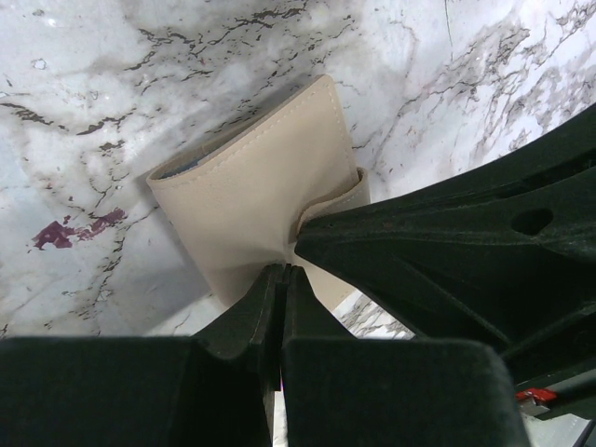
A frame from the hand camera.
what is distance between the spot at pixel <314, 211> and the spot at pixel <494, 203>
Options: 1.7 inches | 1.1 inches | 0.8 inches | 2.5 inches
2.5 inches
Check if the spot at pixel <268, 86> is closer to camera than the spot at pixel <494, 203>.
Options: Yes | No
No
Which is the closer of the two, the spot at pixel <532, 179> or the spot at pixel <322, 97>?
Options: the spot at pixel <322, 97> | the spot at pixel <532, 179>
the spot at pixel <532, 179>
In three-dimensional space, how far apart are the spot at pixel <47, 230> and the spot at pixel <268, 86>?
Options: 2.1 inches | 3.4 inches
3.4 inches
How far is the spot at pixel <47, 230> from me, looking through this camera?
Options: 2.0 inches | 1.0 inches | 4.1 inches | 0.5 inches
4.1 inches
